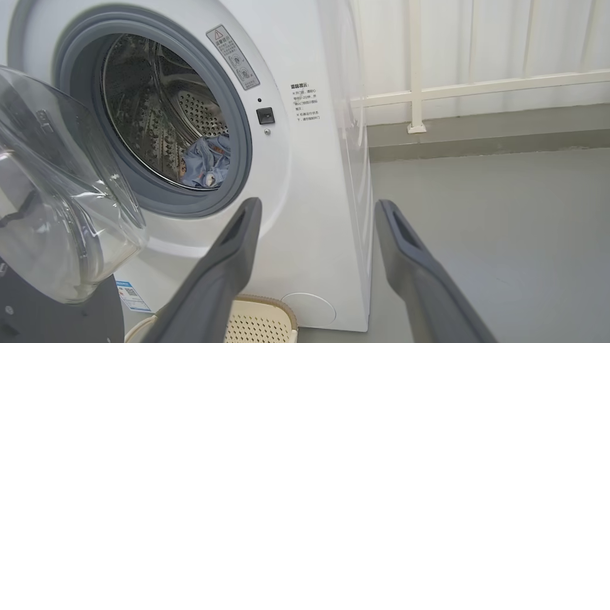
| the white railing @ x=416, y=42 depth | 957mm |
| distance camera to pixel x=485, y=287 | 590mm |
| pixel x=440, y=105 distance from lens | 1129mm |
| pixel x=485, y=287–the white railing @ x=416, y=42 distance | 782mm |
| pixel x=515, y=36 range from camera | 917mm |
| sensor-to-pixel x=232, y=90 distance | 370mm |
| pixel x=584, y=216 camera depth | 696mm |
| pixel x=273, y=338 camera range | 523mm |
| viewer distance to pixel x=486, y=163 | 1015mm |
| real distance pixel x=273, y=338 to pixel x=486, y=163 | 930mm |
